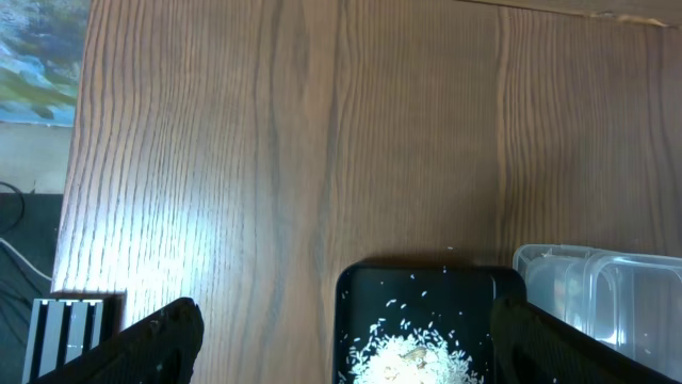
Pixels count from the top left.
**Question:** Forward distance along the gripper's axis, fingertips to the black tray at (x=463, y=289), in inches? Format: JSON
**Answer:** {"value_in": 8.5}

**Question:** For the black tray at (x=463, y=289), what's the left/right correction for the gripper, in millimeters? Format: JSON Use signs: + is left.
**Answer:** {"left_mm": -129}

